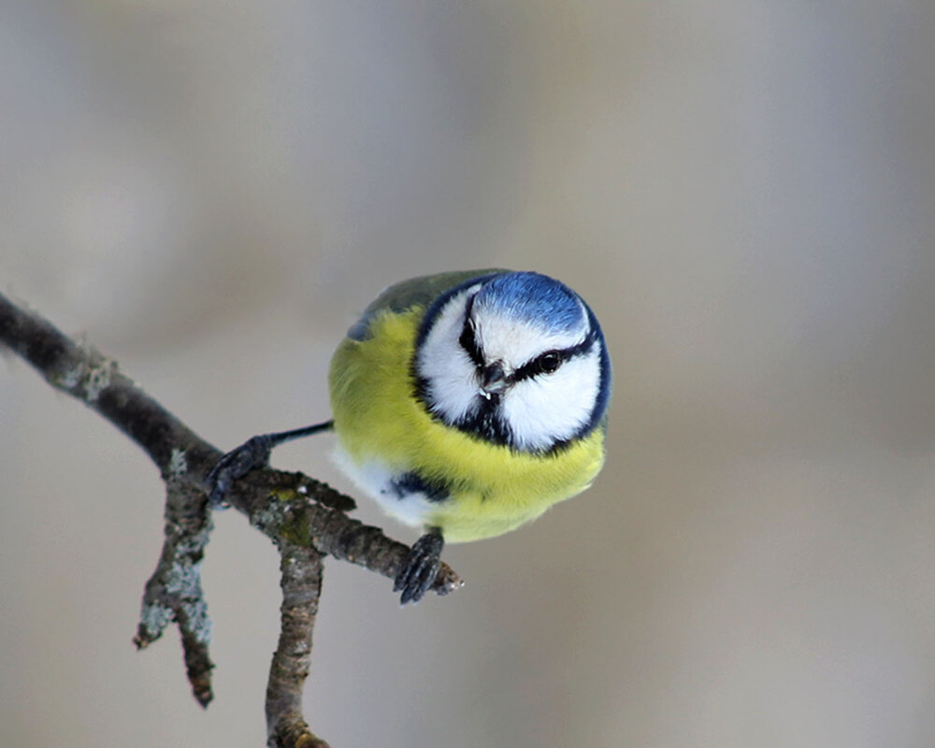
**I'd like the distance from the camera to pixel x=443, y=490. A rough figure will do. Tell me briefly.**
From the lens, pixel x=443, y=490 is about 0.24 meters away.

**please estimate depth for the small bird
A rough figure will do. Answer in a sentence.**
The small bird appears at a camera distance of 0.23 meters.

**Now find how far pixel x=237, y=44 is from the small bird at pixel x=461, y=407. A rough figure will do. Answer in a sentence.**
The segment joining the small bird at pixel x=461, y=407 and pixel x=237, y=44 has a length of 0.15 meters.

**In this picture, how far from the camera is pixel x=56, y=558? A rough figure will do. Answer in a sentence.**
From the viewpoint of this photo, pixel x=56, y=558 is 0.32 meters away.

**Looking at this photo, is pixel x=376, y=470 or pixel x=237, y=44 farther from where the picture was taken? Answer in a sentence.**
Comparing pixel x=376, y=470 with pixel x=237, y=44, the object at greater depth is pixel x=237, y=44.

